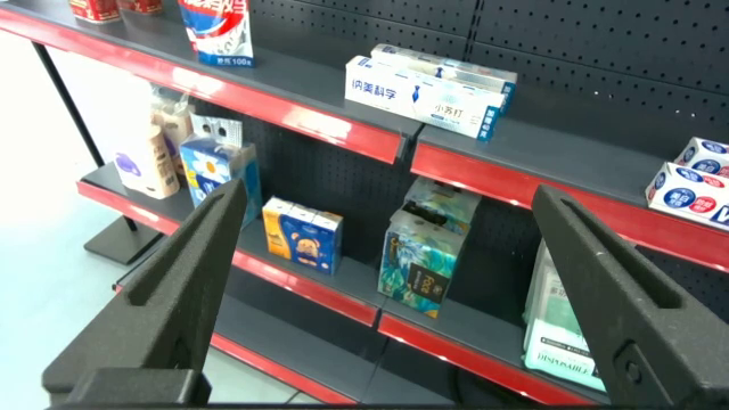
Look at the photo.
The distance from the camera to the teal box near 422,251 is sixty-six centimetres.
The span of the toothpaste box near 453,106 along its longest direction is twenty-two centimetres.
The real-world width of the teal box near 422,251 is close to thirteen centimetres.
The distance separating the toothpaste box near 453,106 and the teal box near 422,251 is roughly twenty-six centimetres.
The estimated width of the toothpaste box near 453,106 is six centimetres.
